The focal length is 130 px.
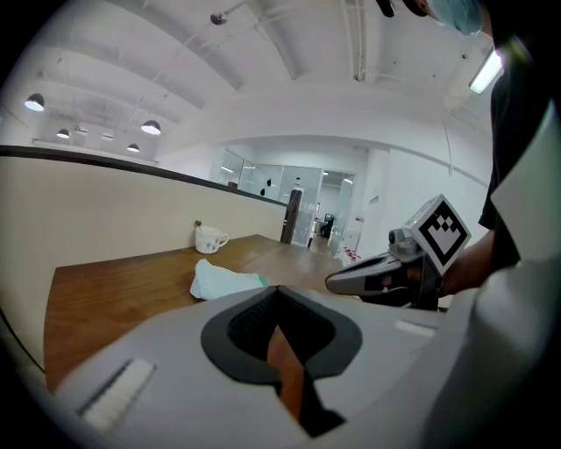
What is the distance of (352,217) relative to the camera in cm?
270.7

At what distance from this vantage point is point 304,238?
3.798m

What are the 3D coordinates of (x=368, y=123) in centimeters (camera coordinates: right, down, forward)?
(134.7, -148.5, 147.6)

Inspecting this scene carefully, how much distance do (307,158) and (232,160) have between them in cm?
224.8

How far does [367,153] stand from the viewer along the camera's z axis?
9.620 ft

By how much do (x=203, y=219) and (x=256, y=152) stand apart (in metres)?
4.415

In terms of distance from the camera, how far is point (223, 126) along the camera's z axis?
2547mm

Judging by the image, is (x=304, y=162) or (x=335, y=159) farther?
(x=304, y=162)

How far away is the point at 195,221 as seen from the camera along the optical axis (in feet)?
1.578

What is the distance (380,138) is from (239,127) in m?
2.589

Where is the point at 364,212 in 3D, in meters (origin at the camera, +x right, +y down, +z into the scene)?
(1.853, -0.209, 2.569)

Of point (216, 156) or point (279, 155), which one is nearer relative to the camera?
point (216, 156)

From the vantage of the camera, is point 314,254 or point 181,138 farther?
point 181,138

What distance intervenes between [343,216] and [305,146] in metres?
2.301

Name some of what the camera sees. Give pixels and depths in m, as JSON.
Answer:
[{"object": "pouch", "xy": [223, 281], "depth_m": 0.284}]

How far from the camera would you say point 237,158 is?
3.863 metres

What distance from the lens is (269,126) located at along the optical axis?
2.108 meters

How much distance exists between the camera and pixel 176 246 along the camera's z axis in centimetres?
42.3
